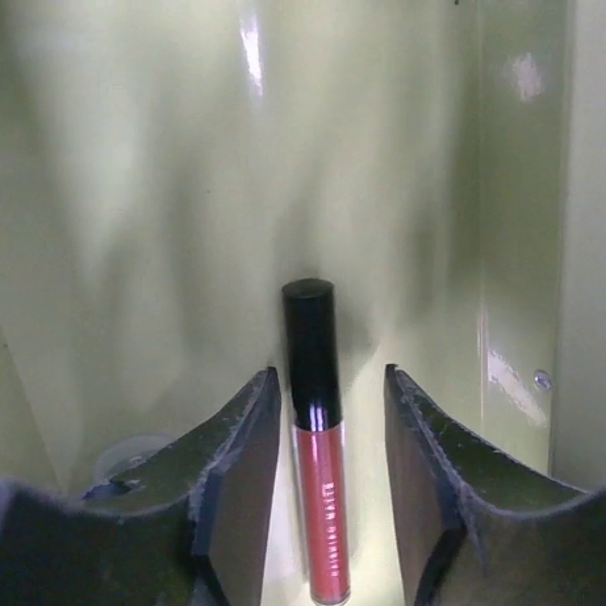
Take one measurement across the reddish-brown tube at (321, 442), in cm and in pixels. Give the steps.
Real span ≈ 1.2 cm
Opposite edges: (296, 444), (342, 442)
Apparent span = √((342 − 296)² + (444 − 442)²) = 46 px
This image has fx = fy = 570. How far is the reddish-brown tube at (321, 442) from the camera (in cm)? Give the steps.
Distance = focal length × real span / apparent span = 570 × 1.2 / 46 = 14.9 cm
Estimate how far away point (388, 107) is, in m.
0.138
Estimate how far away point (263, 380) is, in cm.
13.0
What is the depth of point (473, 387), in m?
0.179
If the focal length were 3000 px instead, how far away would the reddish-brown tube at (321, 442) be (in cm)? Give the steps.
Distance = focal length × real span / apparent span = 3000 × 1.2 / 46 = 78.3 cm
